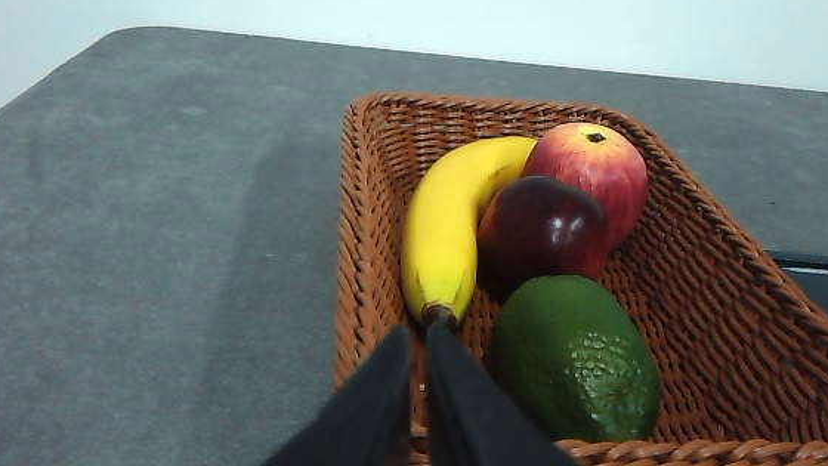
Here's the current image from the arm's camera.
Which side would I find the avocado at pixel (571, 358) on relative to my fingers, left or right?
The answer is right.

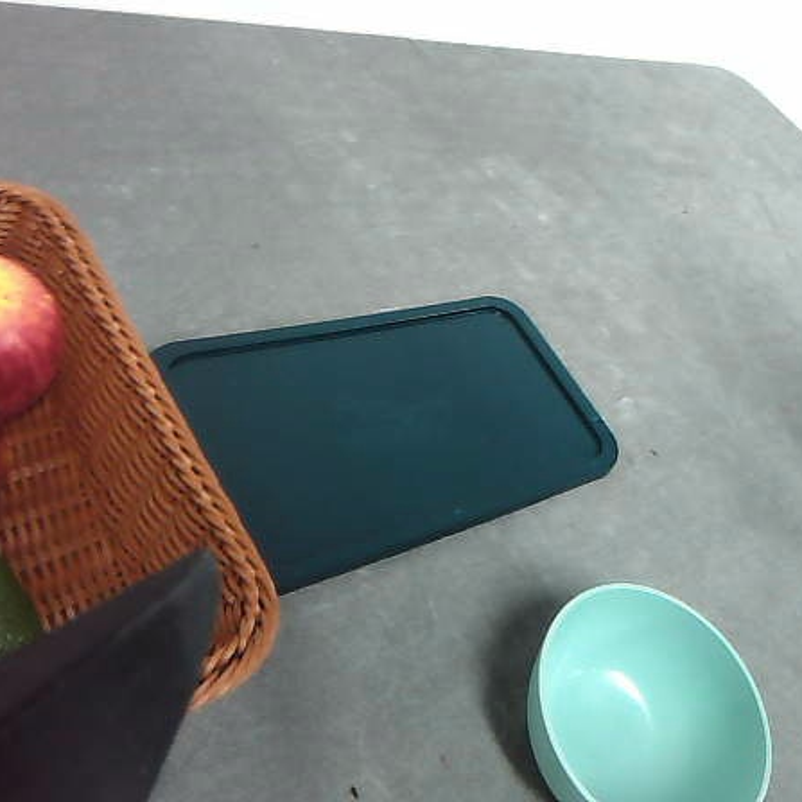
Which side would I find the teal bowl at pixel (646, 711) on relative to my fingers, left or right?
The answer is right.

